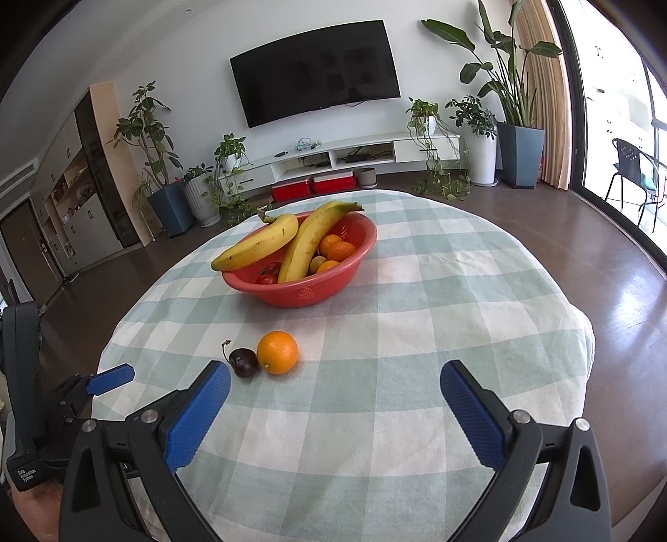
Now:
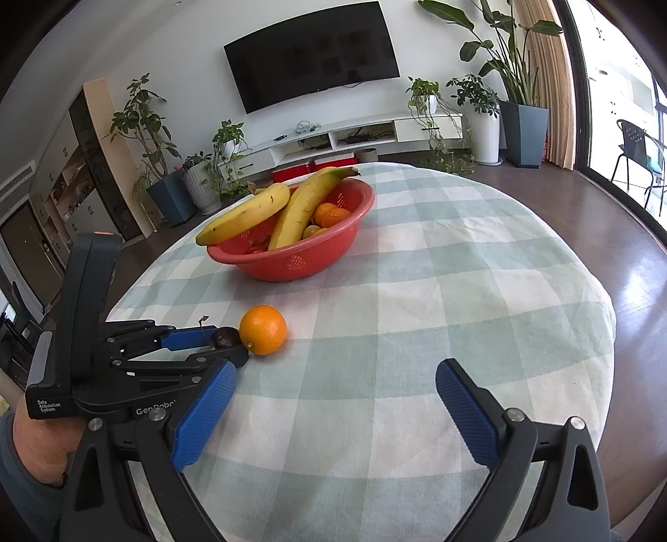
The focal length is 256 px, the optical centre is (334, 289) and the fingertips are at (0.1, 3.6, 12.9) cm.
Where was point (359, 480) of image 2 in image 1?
[363, 478]
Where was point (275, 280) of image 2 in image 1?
[285, 306]
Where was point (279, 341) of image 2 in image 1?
[292, 362]
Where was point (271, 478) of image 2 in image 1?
[287, 478]
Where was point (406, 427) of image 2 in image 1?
[401, 435]
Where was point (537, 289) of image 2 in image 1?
[518, 320]
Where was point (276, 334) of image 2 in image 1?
[290, 357]
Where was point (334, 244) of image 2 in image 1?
[341, 278]
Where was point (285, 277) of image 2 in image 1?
[295, 305]
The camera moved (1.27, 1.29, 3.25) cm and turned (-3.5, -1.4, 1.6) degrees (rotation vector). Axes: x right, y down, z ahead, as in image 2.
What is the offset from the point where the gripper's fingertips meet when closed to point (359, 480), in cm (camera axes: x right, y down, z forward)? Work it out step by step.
In image 1: (363, 478)
Lens distortion: too large to triangulate
Depth ≈ 11.6 cm
Right of the camera ≈ 1.4 cm
Down from the camera ≈ 10.9 cm
From the fingertips = (right, down, depth) - fingertips = (1.4, 10.9, 11.6) - (0.1, 3.6, 12.9) = (1.3, 7.3, -1.3) cm
Between the fingers? no
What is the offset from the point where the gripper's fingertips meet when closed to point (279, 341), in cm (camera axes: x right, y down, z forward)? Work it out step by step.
In image 1: (292, 362)
Lens distortion: small
Corrected for the turn = (292, 362) rotated by (3.5, 1.4, -1.6) degrees = (301, 346)
Parallax in x = 301 - 279 = 22 px
Pixels from centre = 301 - 334 = -33 px
Depth = (focal length × move right - pixels from centre × move ahead) / parallax = (256 × 1.27 - (-33) × 3.25) / 22 = (325.12 - (-107.25)) / 22 = 432.37 / 22 = 19.7 cm
Right of the camera = (x - centre x) × depth / focal length = (279 - 334) × 19.7 / 256 = -4.2 cm
Down from the camera = (y - centre y) × depth / focal length = (341 - 289) × 19.7 / 256 = 4.0 cm
From the fingertips = (right, down, depth) - fingertips = (-4.2, 4.0, 19.7) - (0.1, 3.6, 12.9) = (-4.3, 0.4, 6.8) cm
Between the fingers? no
